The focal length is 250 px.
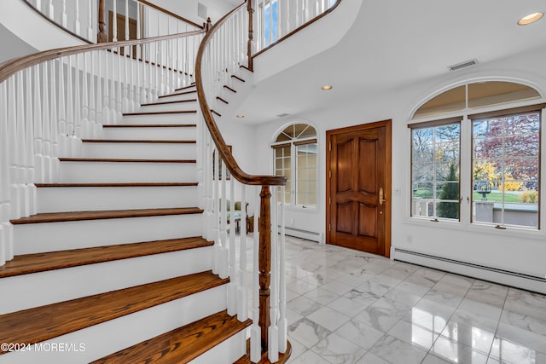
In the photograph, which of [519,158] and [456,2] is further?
[519,158]

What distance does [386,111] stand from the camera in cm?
373

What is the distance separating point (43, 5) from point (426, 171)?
4.87 metres

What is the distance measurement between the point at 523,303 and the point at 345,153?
9.10 feet

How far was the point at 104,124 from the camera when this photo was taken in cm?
244

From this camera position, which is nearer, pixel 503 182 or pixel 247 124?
pixel 503 182

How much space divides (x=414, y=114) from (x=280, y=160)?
2807 millimetres

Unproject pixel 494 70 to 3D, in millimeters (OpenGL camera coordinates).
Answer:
(2515, 1270, -2818)

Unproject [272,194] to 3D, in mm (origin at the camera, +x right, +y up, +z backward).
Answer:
(-2, -74, -1433)

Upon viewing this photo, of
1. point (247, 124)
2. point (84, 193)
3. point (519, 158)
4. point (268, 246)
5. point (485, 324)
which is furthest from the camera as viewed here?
point (247, 124)

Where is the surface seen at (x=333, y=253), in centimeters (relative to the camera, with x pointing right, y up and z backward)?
(97, -115, -399)

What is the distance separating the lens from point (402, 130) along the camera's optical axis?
3559 millimetres

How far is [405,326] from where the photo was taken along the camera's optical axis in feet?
6.64

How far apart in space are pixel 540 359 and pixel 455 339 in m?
0.46

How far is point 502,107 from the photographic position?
280 cm

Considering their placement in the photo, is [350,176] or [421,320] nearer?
[421,320]

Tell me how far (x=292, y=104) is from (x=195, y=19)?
10.7ft

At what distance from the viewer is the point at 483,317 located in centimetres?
214

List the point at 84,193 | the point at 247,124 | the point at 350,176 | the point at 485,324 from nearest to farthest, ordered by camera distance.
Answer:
the point at 84,193, the point at 485,324, the point at 350,176, the point at 247,124

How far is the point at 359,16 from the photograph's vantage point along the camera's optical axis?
2.01 m

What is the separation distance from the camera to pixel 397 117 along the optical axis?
3.60 meters

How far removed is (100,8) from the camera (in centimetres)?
305

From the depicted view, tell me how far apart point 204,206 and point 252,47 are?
2.60 metres
